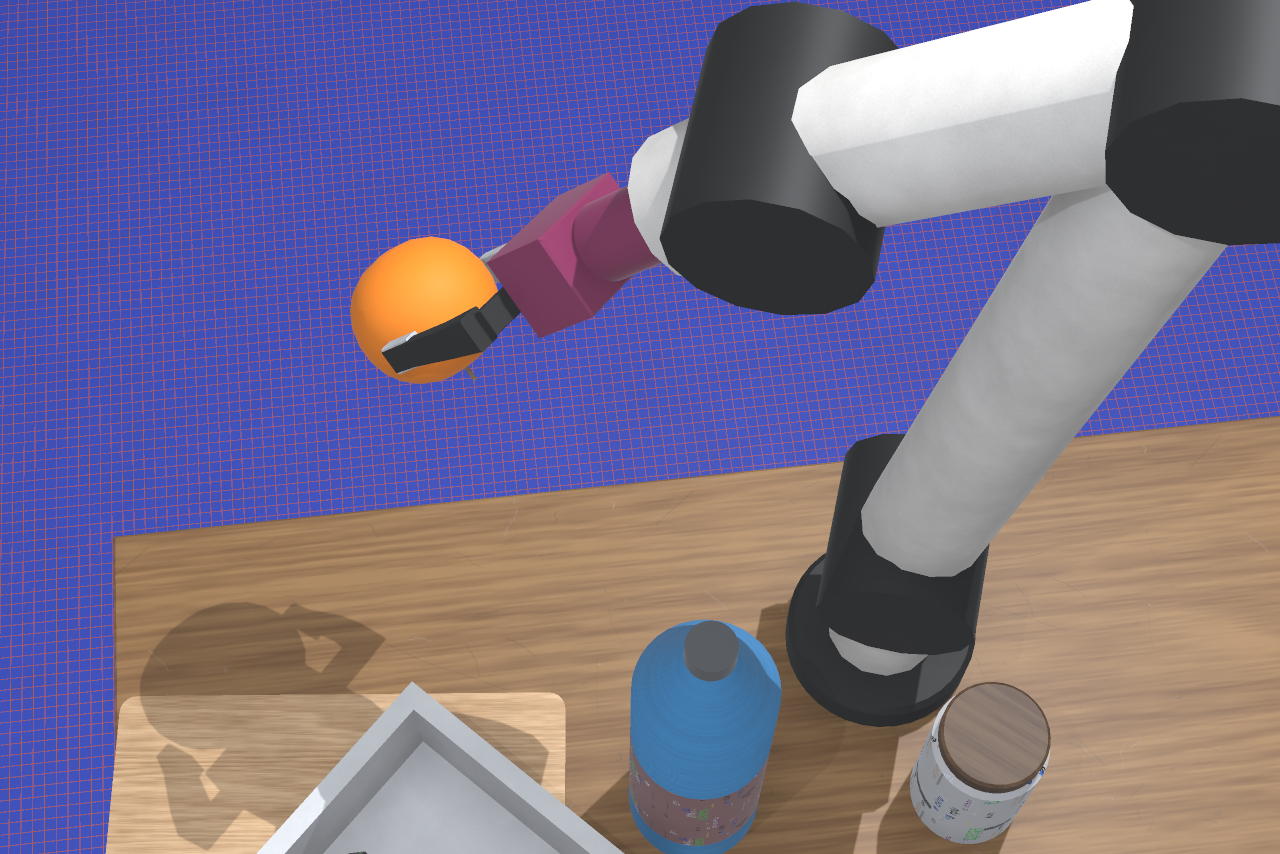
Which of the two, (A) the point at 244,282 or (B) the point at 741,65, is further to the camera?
(A) the point at 244,282

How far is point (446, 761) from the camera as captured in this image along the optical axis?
143.5cm

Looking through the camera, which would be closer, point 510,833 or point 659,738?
point 659,738

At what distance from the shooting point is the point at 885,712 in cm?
142.3

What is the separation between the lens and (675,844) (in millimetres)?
1381

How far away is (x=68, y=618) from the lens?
85.72 inches

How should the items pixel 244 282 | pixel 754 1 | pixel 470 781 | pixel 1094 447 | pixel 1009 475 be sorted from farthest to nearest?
pixel 754 1 → pixel 244 282 → pixel 1094 447 → pixel 470 781 → pixel 1009 475

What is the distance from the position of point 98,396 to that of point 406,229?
0.390 metres

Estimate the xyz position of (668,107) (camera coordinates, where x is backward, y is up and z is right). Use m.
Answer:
(-2.453, 0.375, 0.033)

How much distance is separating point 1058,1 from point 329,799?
1.563 metres

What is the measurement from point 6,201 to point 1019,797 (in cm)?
152.3

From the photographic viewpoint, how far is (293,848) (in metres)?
1.344

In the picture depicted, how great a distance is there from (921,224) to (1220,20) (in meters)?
1.619

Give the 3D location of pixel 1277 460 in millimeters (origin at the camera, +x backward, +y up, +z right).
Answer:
(-1542, -25, 470)

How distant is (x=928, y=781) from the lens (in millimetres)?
1360

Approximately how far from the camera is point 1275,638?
1483 mm

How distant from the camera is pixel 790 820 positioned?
1.424m
